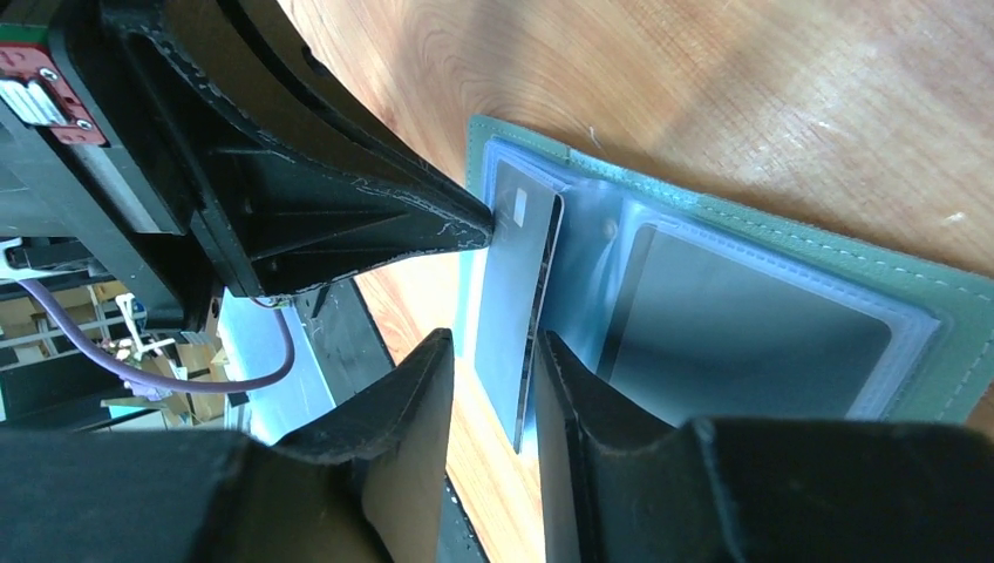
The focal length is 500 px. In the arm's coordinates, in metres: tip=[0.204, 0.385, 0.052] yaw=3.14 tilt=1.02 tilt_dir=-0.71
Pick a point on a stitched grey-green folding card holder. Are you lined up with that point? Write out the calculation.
Stitched grey-green folding card holder: at (944, 386)
Spot straight below the gripper: (565, 309)
Error right in the image ≈ 0.099 m
Error up in the image ≈ 0.013 m (as if seen from straight overhead; perspective puts the point's pixel below the landing spot)
Image right, in the arm's axes = (cos(yaw), sin(yaw)) = (cos(3.14), sin(3.14)) = (-1.000, 0.002)
Image up, in the arm's axes = (-sin(yaw), cos(yaw)) = (-0.002, -1.000)
Move = error right × image right + error up × image up = 0.099 × (-1.000, 0.002) + 0.013 × (-0.002, -1.000) = (-0.099, -0.013) m
New position = tip + move = (0.204, 0.385) + (-0.099, -0.013) = (0.105, 0.372) m
Distance to move = √((-0.099)² + (-0.013)²) = 0.100 m
Lined up (within 0.02 m)? 0.100 ≥ 0.02, so no
